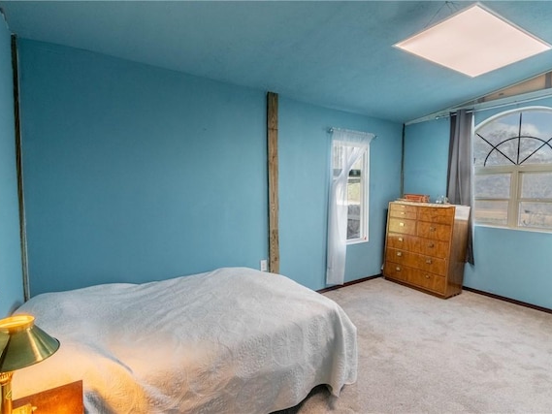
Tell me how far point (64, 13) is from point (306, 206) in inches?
104

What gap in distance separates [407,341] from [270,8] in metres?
2.83

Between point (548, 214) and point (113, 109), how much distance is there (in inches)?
177

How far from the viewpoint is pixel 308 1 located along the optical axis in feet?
5.79

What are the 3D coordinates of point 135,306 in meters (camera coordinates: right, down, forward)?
(-0.91, 0.65, 1.81)

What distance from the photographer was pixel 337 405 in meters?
1.76

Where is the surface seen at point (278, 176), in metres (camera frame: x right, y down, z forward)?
(0.03, -0.34, 3.14)

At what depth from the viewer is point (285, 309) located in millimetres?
1781

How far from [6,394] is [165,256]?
1702 mm

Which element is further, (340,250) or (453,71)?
(340,250)

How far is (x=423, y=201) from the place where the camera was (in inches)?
152

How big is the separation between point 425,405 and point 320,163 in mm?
2511

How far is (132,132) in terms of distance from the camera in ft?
7.50

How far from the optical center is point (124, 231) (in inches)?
89.9

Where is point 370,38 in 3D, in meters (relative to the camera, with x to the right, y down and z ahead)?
(0.74, -1.32, 2.20)

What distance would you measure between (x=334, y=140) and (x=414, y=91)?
104 centimetres

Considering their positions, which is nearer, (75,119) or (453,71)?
(75,119)

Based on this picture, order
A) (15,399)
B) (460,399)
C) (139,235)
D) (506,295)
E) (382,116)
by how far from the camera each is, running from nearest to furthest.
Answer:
(15,399) < (460,399) < (139,235) < (506,295) < (382,116)

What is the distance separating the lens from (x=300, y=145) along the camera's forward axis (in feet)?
10.8

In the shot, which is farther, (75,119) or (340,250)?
(340,250)

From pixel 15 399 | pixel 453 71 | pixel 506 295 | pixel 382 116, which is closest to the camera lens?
pixel 15 399

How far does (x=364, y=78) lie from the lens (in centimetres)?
284

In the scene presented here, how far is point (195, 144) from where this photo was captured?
8.50ft
